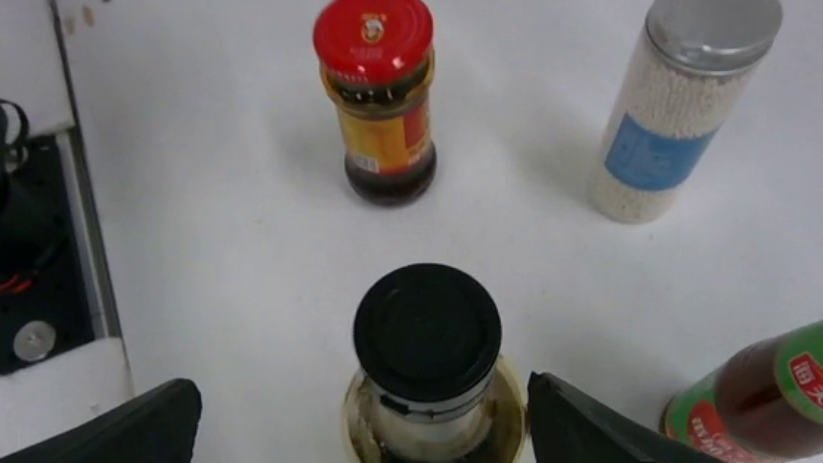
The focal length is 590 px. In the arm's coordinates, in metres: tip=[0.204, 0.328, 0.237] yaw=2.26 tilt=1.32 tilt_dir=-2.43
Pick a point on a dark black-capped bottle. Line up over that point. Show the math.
Dark black-capped bottle: pixel (427, 332)
Spot straight below the gripper: (362, 389)
Gap right in the picture ≈ 0.018 m
Gap up in the picture ≈ 0.002 m
Picture right, in the arm's axes = (cos(yaw), sin(yaw)) = (cos(2.26), sin(2.26)) = (-0.636, 0.772)
Picture up, in the arm's axes = (-sin(yaw), cos(yaw)) = (-0.772, -0.636)
Move = gap right · picture right + gap up · picture up = 0.018 · (-0.636, 0.772) + 0.002 · (-0.772, -0.636) = (-0.013, 0.013) m
Goal = tip + move = (0.204, 0.328) + (-0.013, 0.013) = (0.191, 0.341) m
Length of the move = √((-0.013)² + 0.013²) = 0.018 m
Lined up before moving (within 0.02 m)? 0.018 < 0.02, so yes
